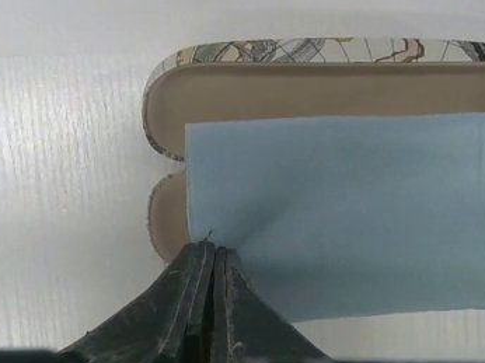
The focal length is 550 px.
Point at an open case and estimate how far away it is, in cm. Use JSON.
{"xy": [338, 90], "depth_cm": 20.1}
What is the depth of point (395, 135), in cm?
15.8
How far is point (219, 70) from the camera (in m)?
0.188
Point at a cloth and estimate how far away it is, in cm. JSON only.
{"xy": [408, 212], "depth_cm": 16.0}
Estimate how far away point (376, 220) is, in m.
0.159
